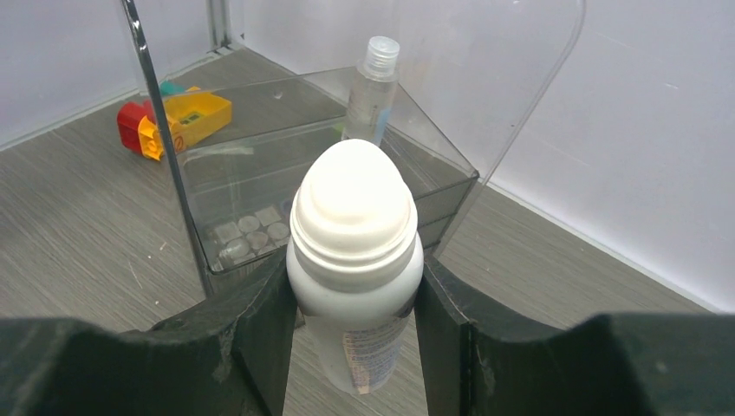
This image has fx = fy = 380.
**Is the lid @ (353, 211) broader than 2 cm?
Options: Yes | No**
Yes

**For the white bottle @ (355, 253) to reach the location of the lid @ (353, 211), what distances along the camera's left/right, up/down and forward/back are needed?**
left 0.1 cm, up 1.1 cm, back 0.3 cm

